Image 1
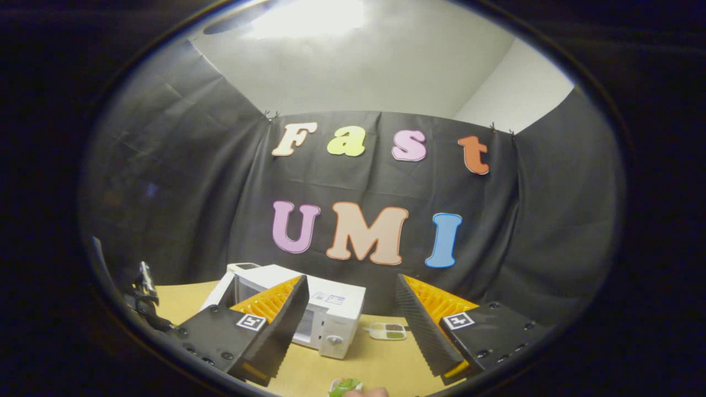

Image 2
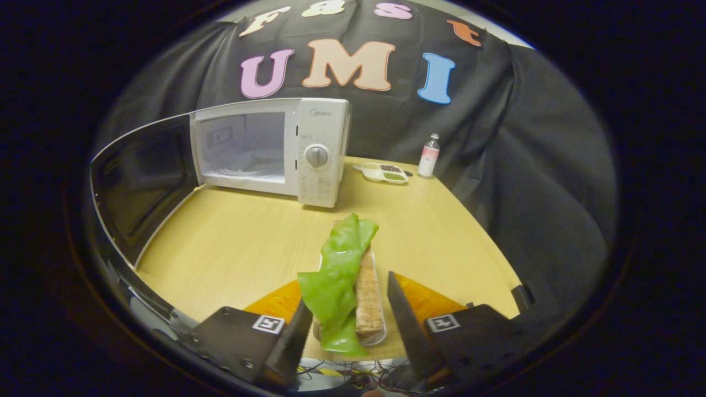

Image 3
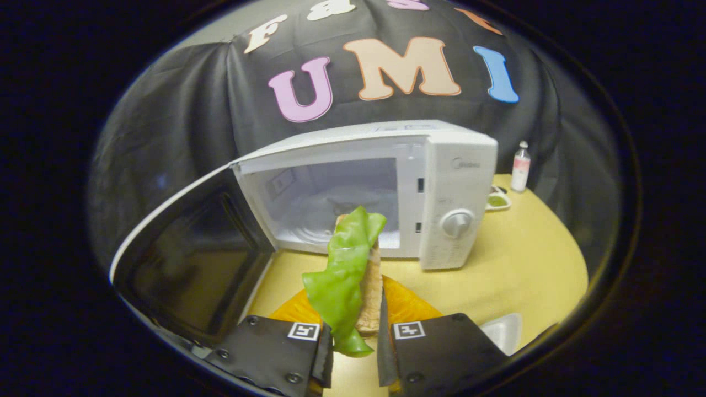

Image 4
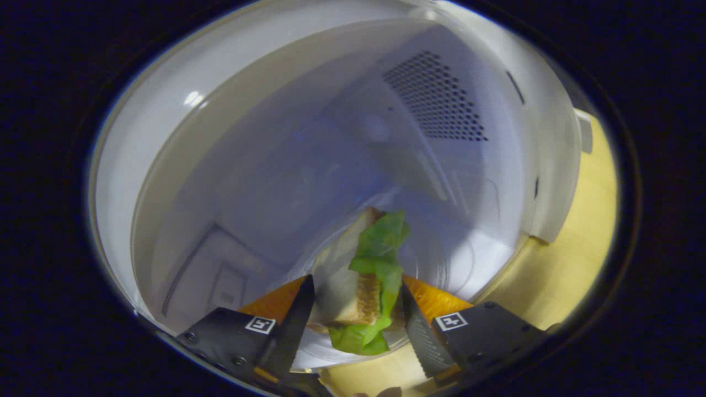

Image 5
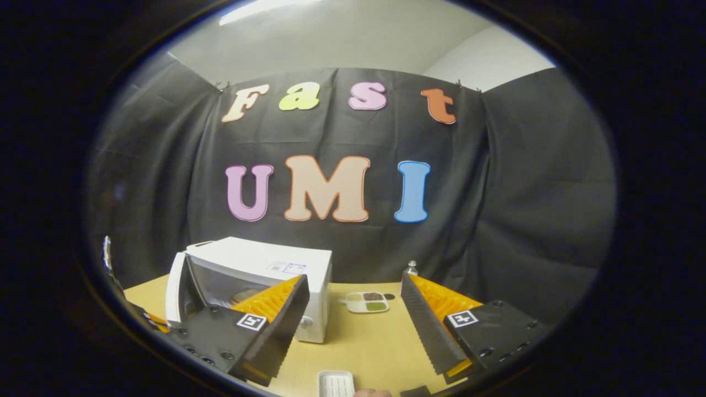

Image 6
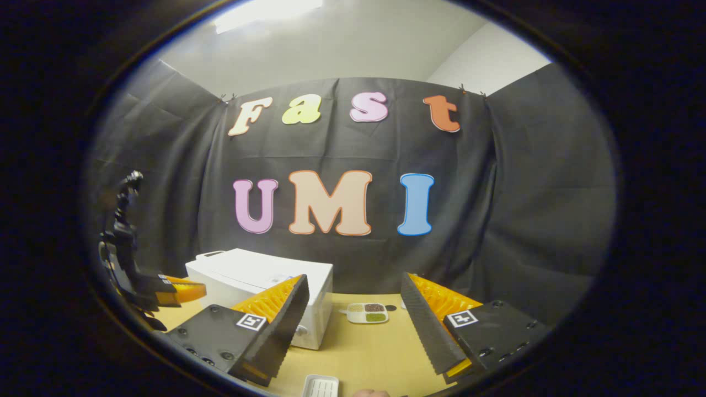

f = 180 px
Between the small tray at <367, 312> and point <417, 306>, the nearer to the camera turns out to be point <417, 306>.
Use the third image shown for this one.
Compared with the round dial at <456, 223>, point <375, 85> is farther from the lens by 272 mm.
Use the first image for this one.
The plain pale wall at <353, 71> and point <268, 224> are 2082 mm apart.
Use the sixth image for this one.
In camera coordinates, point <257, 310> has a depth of 81 mm.
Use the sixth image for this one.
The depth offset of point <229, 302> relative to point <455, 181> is -433 mm.
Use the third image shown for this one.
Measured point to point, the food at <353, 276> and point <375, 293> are 23 mm apart.
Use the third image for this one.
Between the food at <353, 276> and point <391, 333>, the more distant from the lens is the food at <353, 276>.
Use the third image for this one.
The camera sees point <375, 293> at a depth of 98 mm.
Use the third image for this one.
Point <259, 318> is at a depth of 63 mm.
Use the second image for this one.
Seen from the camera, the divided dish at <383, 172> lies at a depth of 633 mm.
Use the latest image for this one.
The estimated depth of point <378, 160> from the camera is 795 mm.
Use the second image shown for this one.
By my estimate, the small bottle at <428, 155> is 621 mm from the camera.
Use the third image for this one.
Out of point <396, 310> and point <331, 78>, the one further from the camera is point <331, 78>.
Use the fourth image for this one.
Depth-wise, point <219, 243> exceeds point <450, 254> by 53 mm.
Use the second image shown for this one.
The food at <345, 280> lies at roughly 112 mm from the camera.
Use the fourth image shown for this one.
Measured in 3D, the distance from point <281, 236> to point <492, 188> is 258 mm.
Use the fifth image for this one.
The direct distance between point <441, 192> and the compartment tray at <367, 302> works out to 660 mm.
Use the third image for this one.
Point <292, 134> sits 648 mm from the camera.
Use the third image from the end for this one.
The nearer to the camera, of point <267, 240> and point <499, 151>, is point <499, 151>.
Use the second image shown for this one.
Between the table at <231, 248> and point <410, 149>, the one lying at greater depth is point <410, 149>.
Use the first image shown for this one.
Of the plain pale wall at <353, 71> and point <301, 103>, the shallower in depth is the plain pale wall at <353, 71>.
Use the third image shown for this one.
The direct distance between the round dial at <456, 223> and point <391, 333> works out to 190 mm.
